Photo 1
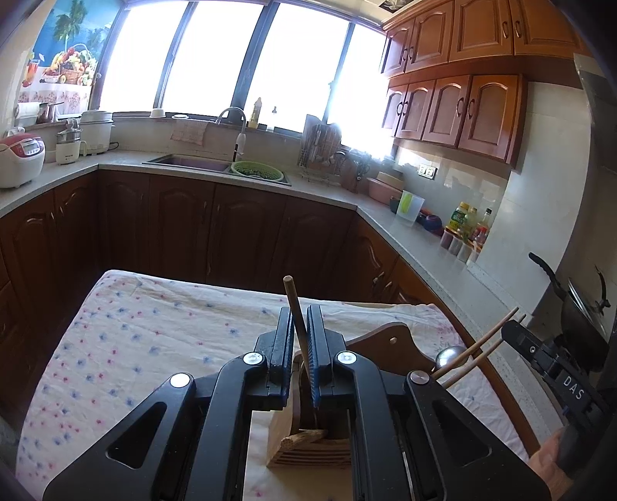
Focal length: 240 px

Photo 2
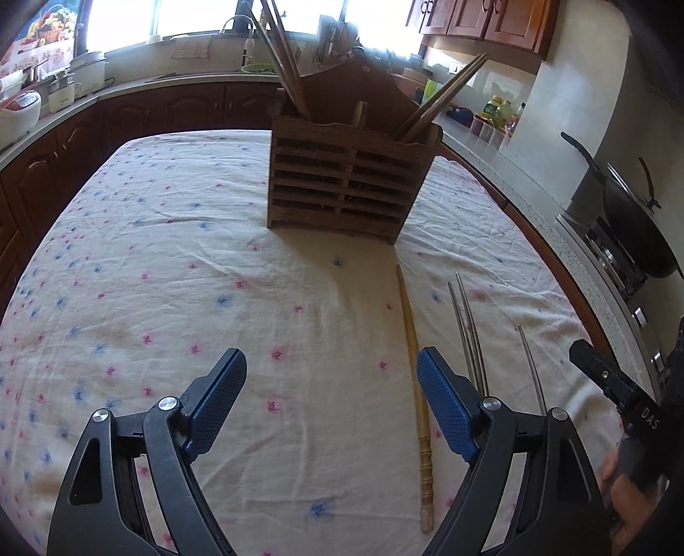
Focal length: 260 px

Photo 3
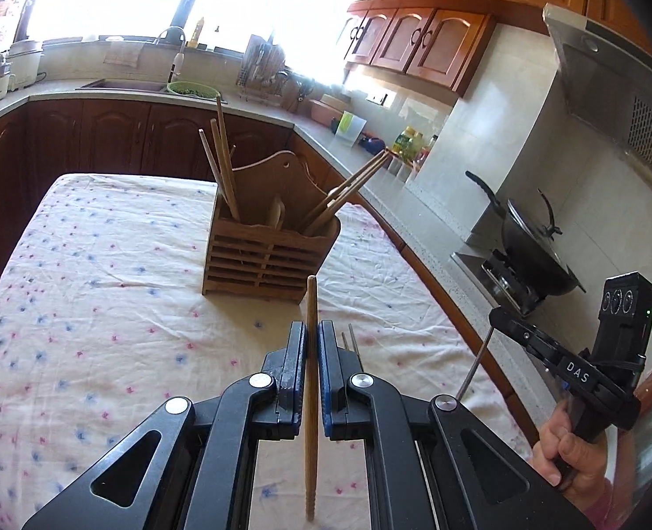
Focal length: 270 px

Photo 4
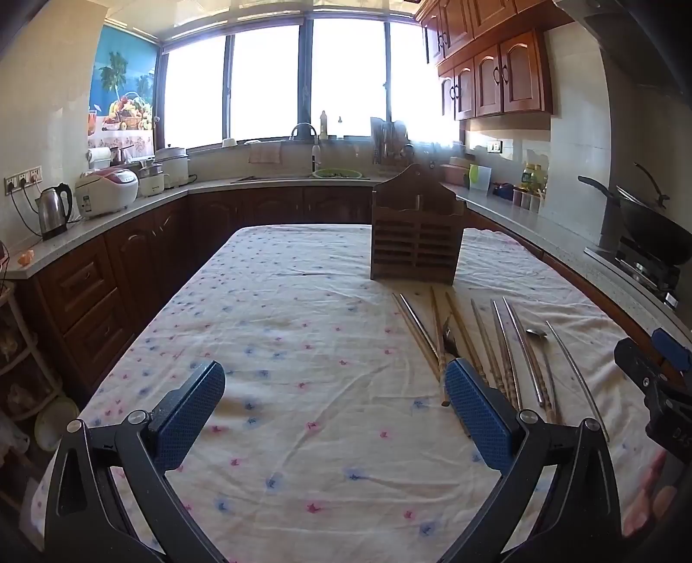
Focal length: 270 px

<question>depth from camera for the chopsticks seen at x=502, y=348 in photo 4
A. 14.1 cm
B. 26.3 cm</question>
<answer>B</answer>
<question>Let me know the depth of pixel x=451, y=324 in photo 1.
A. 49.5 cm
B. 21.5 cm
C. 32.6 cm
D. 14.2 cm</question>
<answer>A</answer>
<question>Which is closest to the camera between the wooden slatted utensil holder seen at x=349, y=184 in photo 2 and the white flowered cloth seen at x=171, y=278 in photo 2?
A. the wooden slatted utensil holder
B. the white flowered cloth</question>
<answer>B</answer>
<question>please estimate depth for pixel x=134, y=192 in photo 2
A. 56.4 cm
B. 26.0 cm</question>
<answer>B</answer>
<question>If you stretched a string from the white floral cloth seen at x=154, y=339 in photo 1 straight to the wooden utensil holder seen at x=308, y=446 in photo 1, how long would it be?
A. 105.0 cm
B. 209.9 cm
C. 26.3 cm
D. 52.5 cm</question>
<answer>C</answer>
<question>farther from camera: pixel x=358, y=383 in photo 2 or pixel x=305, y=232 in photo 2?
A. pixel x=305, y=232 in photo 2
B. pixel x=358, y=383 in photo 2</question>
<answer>A</answer>
